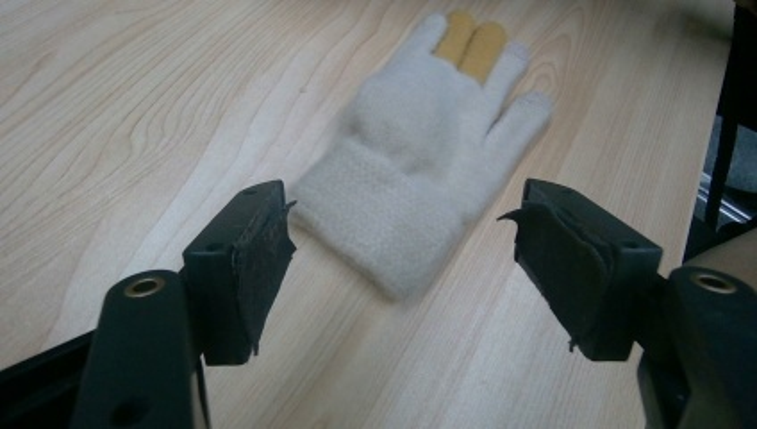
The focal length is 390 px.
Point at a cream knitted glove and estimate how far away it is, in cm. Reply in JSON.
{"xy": [407, 177], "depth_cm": 19.4}
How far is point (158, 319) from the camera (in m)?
0.063
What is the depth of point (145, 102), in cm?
20.7
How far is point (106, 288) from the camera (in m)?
0.164
